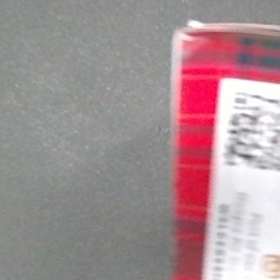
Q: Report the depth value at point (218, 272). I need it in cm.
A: ~11.6 cm
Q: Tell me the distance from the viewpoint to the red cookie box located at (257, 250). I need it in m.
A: ~0.113 m
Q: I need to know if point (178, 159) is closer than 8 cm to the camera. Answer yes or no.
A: no
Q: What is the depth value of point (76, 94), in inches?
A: ~8.8 in
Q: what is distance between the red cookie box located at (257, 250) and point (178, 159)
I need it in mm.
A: ~26 mm
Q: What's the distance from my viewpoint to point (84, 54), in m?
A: ~0.222 m
